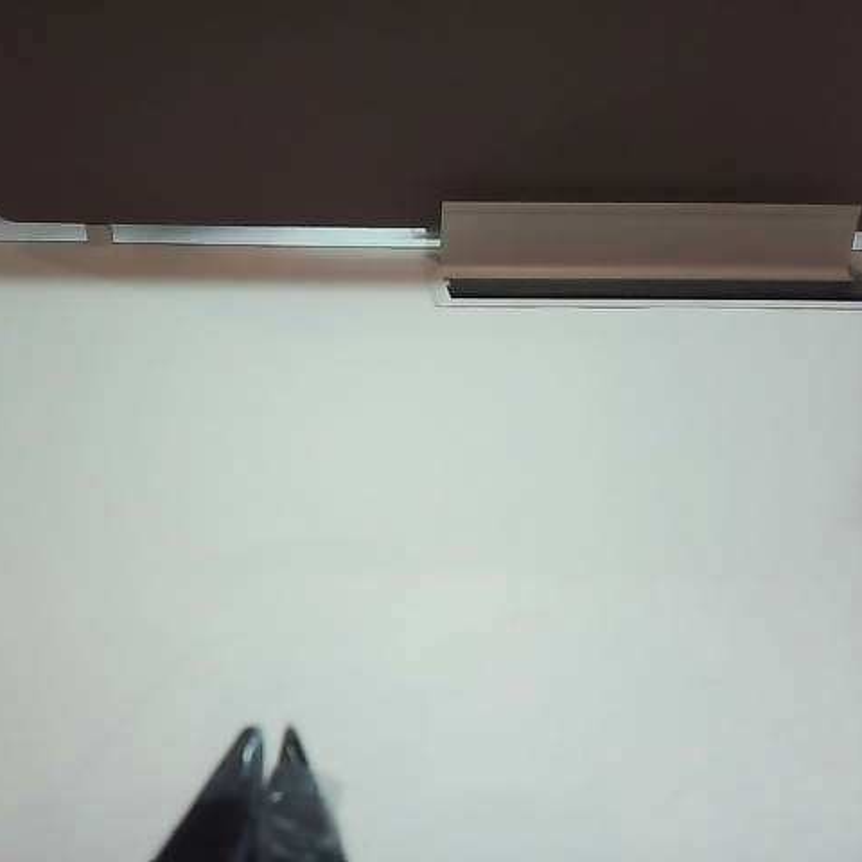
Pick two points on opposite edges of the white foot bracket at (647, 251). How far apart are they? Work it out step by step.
Physical size ≈ 37.6 cm
Endpoints: (439, 250), (852, 253)
Apparent size = sqrt((852 - 439)^2 + (253 - 250)^2) = 413 px
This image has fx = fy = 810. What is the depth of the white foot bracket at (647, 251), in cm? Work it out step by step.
Depth = focal length * physical size / apparent size = 810 * 37.6 / 413 = 73.7 cm
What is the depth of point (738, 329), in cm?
61.8
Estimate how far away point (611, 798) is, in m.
0.265
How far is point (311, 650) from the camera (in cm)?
32.1
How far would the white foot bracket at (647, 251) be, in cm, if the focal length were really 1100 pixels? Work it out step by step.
Depth = focal length * physical size / apparent size = 1100 * 37.6 / 413 = 100.1 cm
